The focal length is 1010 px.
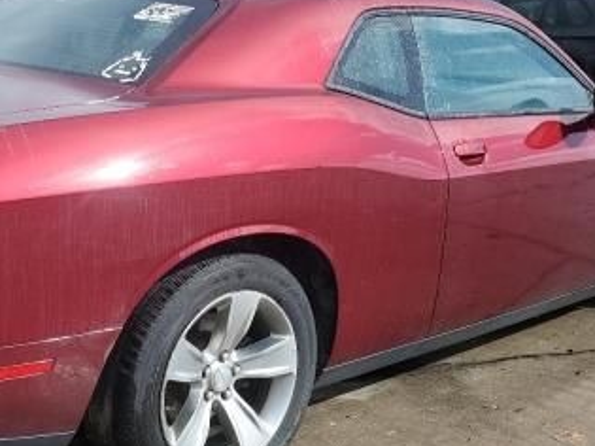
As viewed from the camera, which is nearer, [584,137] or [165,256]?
[165,256]

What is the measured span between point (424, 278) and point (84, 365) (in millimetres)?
1360

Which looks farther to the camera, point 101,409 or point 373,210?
point 373,210

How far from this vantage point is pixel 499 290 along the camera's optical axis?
388 cm

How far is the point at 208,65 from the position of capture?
294 cm

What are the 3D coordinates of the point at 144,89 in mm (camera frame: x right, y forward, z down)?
(-426, 2796, -371)

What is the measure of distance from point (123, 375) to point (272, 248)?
0.63 meters

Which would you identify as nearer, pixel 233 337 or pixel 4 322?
pixel 4 322

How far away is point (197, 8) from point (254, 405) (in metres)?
1.25

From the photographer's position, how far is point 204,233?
107 inches

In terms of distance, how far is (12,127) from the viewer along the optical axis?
94.8 inches

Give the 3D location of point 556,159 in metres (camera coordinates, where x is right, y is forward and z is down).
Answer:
(0.99, 3.98, -0.24)

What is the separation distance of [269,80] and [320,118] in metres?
0.19

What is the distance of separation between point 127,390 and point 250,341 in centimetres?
53

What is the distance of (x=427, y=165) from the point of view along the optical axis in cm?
338

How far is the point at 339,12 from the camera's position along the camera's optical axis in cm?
334

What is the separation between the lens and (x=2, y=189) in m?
2.30

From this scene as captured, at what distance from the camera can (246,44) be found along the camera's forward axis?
305cm

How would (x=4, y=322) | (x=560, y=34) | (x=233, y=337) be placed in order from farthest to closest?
(x=560, y=34)
(x=233, y=337)
(x=4, y=322)

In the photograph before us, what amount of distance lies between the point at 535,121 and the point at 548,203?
1.03 ft

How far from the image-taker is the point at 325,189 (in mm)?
3035

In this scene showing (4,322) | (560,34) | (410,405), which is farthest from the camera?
(560,34)

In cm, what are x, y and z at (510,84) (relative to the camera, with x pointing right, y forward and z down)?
(82, 398, -53)
